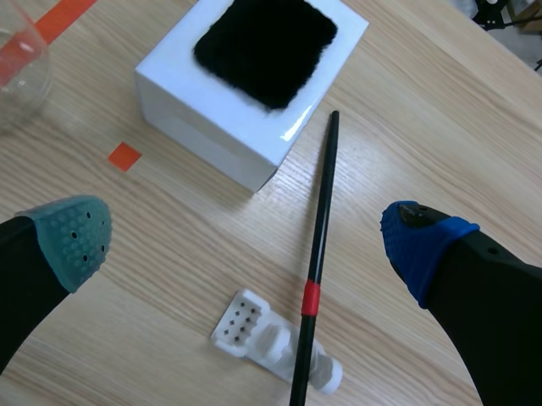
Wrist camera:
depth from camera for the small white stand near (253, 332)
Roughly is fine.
Approx. 10 inches
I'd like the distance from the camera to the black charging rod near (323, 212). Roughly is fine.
Approx. 11 inches
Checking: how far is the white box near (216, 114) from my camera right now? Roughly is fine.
Approx. 9 inches
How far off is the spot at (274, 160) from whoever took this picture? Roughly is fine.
Approx. 9 inches
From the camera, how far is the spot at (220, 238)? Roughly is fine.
Approx. 11 inches
